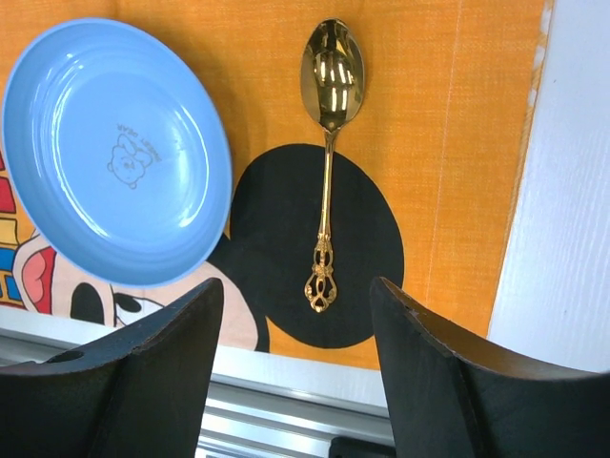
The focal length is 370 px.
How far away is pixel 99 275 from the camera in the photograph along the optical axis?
314mm

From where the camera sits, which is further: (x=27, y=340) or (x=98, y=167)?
(x=27, y=340)

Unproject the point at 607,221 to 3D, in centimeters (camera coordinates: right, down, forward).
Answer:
(19.5, -0.7, 23.8)

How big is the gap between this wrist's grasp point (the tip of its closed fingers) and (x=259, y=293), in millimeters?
167

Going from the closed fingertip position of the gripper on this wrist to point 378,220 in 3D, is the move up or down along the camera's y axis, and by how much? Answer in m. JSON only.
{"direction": "up", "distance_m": 0.028}

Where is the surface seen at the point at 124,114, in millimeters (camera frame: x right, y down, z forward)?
(-140, -91, 288)

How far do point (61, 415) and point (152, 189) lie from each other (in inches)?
10.69

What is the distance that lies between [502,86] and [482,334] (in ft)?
0.567

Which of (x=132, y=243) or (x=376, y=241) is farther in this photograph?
(x=132, y=243)

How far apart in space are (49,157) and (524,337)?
402 mm

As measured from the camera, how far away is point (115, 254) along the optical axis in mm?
324

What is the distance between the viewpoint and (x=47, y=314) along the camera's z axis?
37.8 cm

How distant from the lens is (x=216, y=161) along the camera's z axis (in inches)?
10.66

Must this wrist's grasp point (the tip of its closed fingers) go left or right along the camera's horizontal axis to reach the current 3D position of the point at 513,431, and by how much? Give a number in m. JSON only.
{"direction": "right", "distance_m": 0.035}

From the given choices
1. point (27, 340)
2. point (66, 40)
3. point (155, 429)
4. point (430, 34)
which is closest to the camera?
point (155, 429)

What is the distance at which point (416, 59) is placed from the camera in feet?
0.770

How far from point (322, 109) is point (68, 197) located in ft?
0.769

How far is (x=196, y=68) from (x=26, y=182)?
176 millimetres

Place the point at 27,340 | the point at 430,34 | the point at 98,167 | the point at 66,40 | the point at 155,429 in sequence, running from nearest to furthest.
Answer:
the point at 155,429, the point at 430,34, the point at 66,40, the point at 98,167, the point at 27,340

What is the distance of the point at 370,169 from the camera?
26.1 centimetres

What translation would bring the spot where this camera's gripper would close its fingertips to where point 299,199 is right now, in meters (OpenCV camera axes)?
(0.000, -0.044, 0.130)

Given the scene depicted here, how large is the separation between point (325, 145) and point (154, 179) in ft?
0.462

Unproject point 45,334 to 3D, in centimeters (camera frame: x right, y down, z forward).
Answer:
(-27.3, 10.7, 38.8)

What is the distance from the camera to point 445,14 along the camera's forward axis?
22.5 cm

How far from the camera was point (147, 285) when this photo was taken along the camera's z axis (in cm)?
30.5

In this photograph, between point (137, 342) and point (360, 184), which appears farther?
point (360, 184)

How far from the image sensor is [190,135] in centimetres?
27.8
